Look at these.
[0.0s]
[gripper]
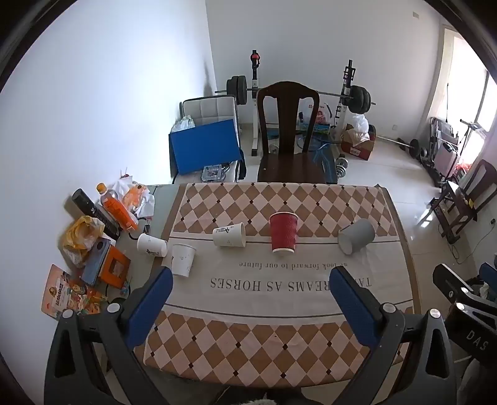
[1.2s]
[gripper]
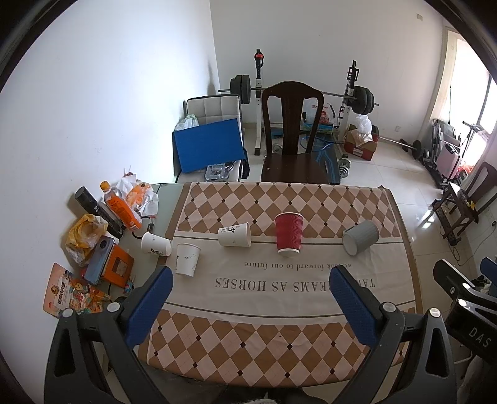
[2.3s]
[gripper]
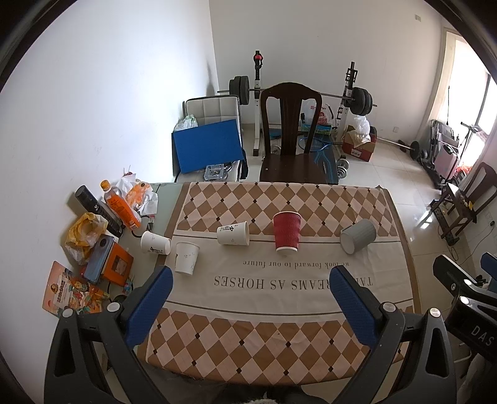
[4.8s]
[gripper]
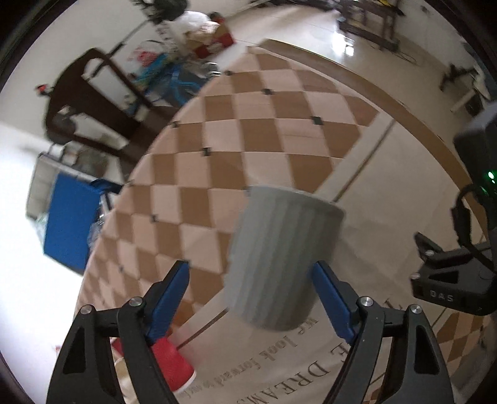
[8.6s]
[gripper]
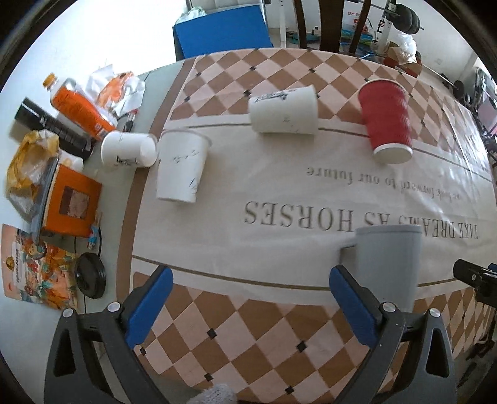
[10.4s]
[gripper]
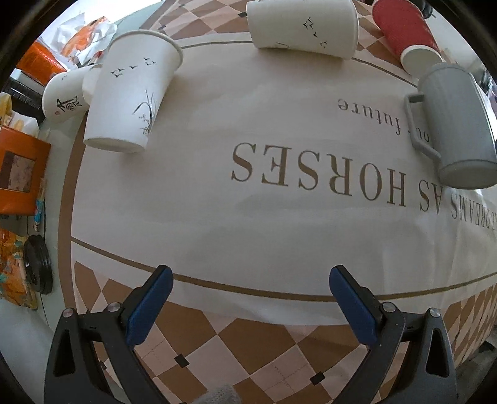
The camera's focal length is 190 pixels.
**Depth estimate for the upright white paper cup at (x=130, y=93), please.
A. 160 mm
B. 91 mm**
B. 91 mm

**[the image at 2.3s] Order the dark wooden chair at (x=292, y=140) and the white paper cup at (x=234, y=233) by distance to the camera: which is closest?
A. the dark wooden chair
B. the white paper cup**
B. the white paper cup

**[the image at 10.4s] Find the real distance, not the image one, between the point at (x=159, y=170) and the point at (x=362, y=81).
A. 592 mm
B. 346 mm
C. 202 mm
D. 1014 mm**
C. 202 mm

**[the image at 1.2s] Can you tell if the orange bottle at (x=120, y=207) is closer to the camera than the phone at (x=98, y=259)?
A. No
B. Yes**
A. No

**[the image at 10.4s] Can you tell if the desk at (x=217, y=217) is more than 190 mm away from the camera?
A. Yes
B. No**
B. No

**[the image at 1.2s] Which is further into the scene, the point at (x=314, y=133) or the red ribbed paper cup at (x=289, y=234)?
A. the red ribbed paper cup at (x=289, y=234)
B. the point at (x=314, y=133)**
B. the point at (x=314, y=133)

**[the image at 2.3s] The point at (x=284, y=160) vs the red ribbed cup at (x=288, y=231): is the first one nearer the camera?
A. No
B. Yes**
A. No

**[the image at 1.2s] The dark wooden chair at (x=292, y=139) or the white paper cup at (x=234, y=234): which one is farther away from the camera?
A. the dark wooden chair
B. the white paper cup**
A. the dark wooden chair

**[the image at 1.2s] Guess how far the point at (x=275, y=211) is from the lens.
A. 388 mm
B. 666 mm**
B. 666 mm

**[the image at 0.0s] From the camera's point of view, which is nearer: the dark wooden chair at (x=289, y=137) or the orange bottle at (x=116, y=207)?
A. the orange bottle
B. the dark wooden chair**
A. the orange bottle

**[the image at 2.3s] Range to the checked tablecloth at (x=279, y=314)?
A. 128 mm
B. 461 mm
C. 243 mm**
B. 461 mm

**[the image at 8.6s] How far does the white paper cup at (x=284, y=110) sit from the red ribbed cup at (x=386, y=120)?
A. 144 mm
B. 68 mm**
A. 144 mm

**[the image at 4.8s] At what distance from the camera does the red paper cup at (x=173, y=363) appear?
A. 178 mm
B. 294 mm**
A. 178 mm

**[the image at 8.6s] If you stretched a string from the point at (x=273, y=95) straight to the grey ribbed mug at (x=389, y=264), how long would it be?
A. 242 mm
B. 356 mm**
A. 242 mm

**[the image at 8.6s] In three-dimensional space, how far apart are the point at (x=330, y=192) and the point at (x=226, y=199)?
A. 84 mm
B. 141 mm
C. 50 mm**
B. 141 mm

